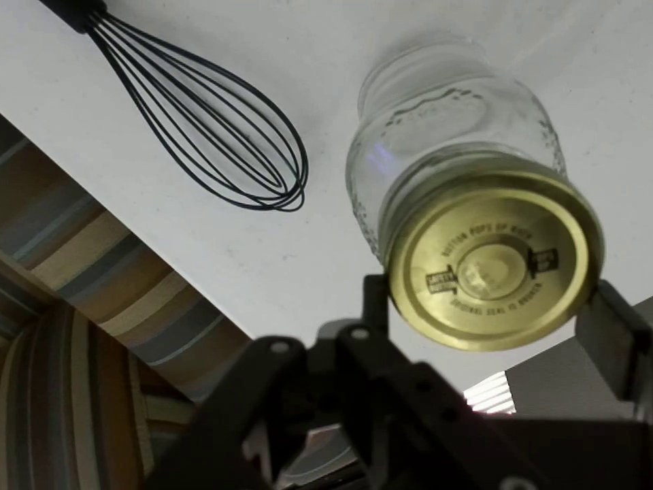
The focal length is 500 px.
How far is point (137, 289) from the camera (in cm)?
42.6
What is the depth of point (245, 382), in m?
0.10
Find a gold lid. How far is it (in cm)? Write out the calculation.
Position in the image: (496, 250)
Edge pixels: (390, 280), (599, 228)
Apparent size = √((599 − 390)² + (280 − 228)²) = 215 px
Actual size ≈ 6.4 cm
Depth = focal length × actual size ÷ apparent size = 500 × 6.4 ÷ 215 = 14.9 cm
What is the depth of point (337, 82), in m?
0.30
